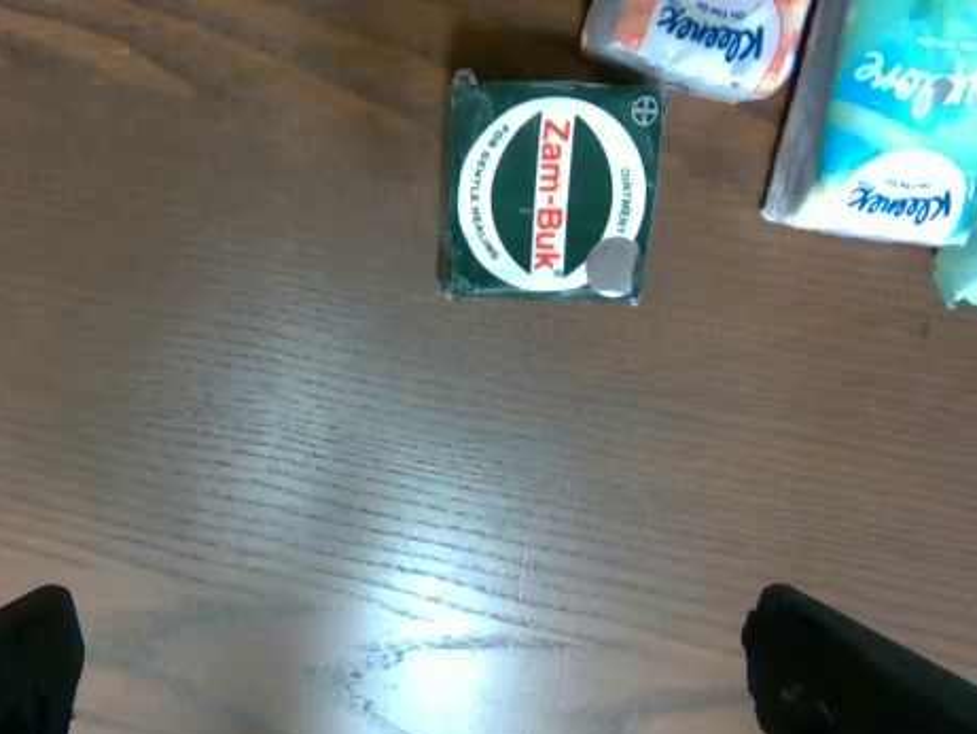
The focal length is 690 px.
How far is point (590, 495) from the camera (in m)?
0.25
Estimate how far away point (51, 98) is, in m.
0.22
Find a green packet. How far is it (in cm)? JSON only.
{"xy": [554, 151], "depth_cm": 19.7}
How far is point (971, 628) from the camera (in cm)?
26.4
